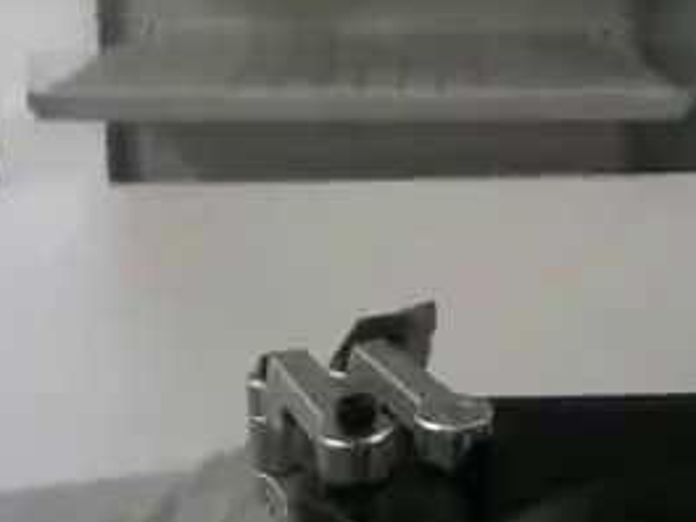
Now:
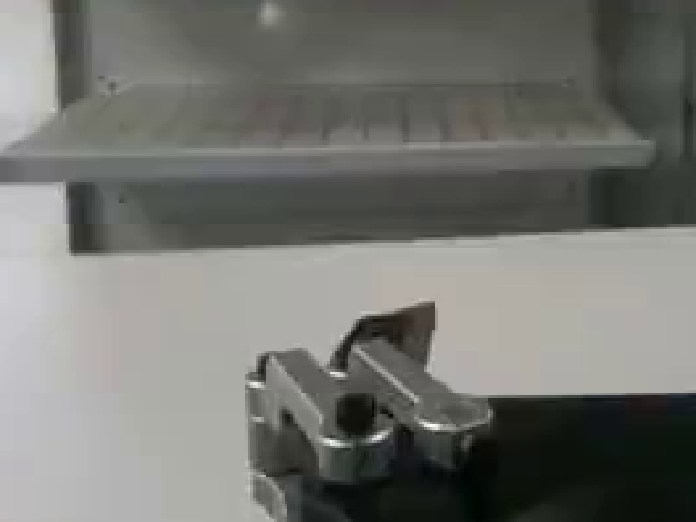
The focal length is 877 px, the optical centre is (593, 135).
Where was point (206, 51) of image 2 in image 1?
out of view
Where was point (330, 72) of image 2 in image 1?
[366, 19]
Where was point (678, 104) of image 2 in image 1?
out of view
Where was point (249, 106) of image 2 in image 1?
[286, 51]
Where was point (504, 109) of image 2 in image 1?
[539, 59]
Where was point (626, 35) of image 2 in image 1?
out of view
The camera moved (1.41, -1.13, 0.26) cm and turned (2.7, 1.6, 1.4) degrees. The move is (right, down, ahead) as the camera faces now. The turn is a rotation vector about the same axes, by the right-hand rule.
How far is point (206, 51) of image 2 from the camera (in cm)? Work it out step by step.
In image 1: out of view, so can't triangulate
Estimated depth ≈ 149.5 cm
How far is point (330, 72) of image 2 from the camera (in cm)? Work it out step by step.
In image 1: (366, 19)
Lens distortion: small
With the camera's turn undone = (366, 19) rotated by (-2.7, -1.6, -1.4) degrees = (339, 66)
Shift in x = 339 − 330 = 9 px, too small to triangulate
Estimated depth ≈ 154.6 cm
